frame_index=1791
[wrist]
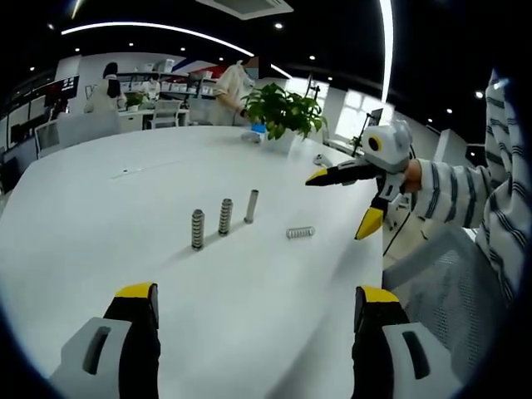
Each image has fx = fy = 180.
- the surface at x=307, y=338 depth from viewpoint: 14 centimetres
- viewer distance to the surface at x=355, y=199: 53 centimetres
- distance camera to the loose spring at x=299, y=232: 29 centimetres
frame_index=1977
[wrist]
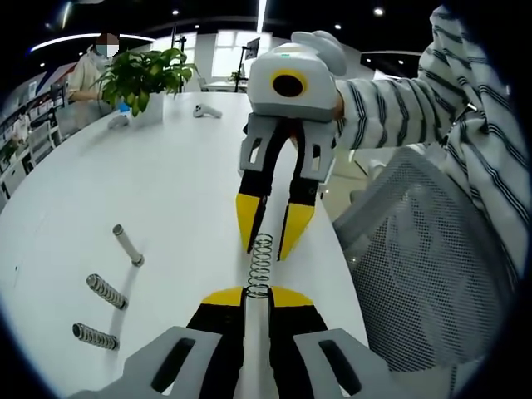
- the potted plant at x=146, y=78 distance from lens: 37 centimetres
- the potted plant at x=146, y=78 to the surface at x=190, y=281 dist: 62 centimetres
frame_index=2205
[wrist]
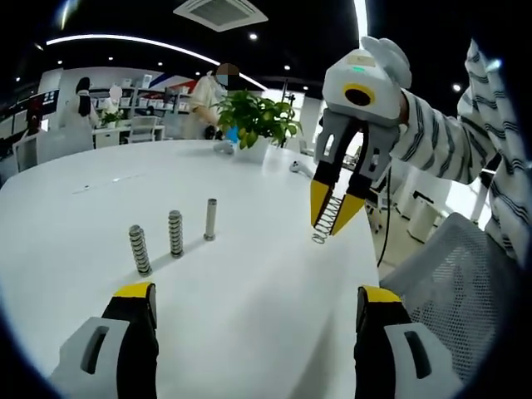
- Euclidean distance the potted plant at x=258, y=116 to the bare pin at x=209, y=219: 58 centimetres
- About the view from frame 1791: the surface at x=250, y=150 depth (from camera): 73 centimetres
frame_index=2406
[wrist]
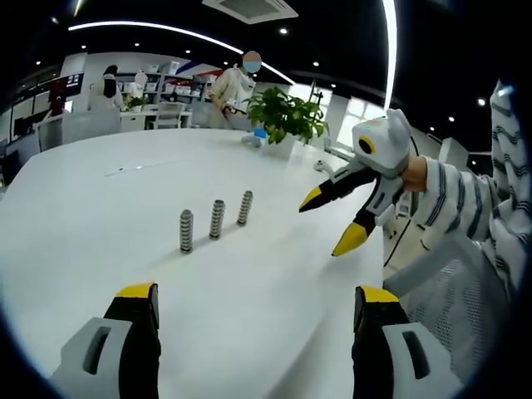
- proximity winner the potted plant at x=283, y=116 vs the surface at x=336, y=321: the surface at x=336, y=321
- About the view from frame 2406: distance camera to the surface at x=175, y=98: 406 centimetres
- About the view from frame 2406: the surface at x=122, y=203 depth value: 24 centimetres
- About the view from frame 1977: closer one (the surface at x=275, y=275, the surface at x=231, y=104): the surface at x=275, y=275
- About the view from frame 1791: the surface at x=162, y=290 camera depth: 15 centimetres
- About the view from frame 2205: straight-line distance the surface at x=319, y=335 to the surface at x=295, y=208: 30 centimetres
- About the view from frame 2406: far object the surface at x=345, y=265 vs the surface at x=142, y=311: the surface at x=345, y=265
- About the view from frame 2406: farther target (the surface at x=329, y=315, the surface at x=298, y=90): the surface at x=298, y=90
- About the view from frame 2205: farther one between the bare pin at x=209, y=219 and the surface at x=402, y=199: the surface at x=402, y=199
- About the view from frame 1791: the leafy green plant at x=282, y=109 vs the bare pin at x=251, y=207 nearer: the bare pin
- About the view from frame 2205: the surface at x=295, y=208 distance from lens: 41 centimetres
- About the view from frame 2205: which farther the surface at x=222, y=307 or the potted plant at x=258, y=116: the potted plant at x=258, y=116
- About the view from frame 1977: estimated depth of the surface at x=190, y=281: 16 centimetres
